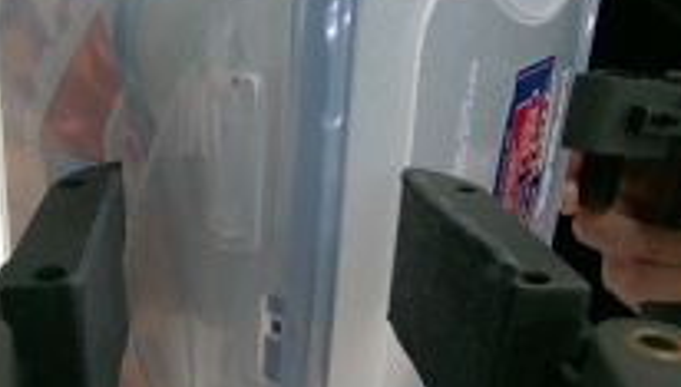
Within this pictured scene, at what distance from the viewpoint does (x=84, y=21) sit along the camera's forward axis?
0.445 ft

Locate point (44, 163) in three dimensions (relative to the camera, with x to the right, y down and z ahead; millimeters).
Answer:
(-65, -7, 152)

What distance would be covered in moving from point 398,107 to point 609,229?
196 millimetres

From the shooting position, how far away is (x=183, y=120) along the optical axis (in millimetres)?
125

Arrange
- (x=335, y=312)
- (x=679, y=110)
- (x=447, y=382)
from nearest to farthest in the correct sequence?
(x=447, y=382), (x=335, y=312), (x=679, y=110)

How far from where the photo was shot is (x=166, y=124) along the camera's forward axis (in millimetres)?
128

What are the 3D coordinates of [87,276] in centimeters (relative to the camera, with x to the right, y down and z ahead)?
(-3.1, 1.0, 8.4)

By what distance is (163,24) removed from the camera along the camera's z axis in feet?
0.406

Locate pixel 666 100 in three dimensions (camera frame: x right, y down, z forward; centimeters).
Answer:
(10.4, -3.0, 25.8)

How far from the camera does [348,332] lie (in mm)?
134

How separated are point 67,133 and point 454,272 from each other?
89 millimetres

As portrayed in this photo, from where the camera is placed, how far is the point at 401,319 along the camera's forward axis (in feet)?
0.412

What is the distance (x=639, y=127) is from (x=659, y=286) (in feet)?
0.278

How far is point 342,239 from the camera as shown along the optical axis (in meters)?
0.124

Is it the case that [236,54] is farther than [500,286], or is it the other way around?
[236,54]

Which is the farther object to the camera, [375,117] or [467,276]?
[375,117]

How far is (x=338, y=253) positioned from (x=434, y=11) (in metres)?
0.064

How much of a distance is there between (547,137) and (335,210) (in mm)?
154

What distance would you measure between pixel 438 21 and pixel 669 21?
1.111m

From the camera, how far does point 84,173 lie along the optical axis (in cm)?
12.1

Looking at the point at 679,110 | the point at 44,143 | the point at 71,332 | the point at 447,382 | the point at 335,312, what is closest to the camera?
the point at 71,332

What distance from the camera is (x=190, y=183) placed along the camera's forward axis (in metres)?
0.127

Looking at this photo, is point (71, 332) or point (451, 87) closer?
point (71, 332)
